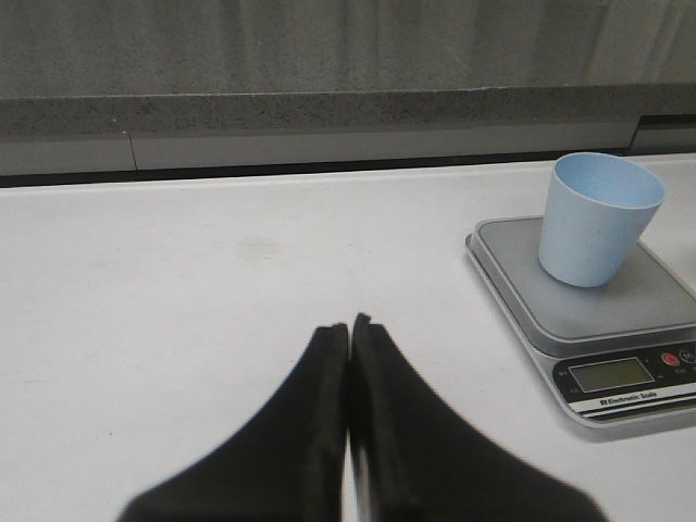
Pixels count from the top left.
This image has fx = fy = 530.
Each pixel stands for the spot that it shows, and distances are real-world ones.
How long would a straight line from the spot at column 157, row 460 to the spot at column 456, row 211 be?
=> 363 mm.
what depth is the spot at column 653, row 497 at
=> 316 mm.
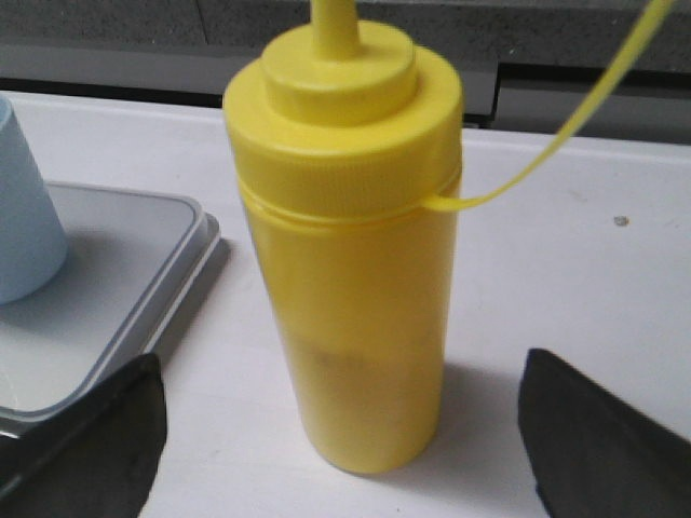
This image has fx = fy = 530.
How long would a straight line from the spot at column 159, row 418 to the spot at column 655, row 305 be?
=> 265 mm.
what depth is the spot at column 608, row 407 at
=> 88 mm.
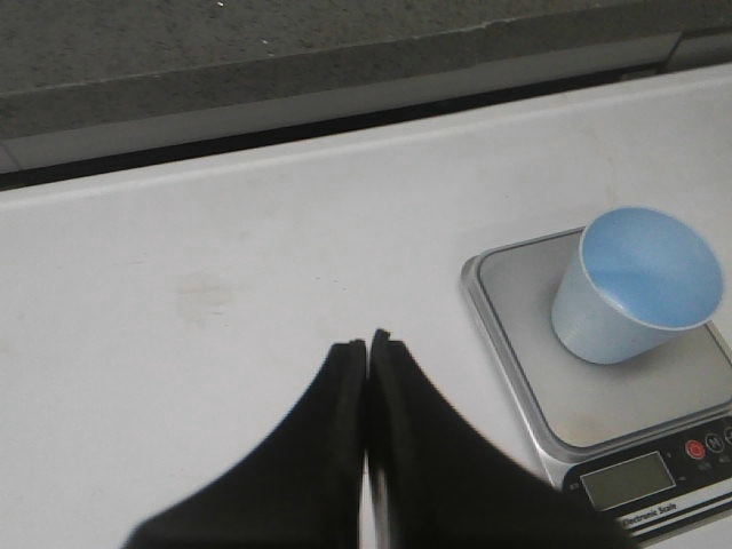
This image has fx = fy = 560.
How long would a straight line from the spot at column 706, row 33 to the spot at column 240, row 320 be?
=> 501 mm.
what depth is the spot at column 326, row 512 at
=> 60 mm.
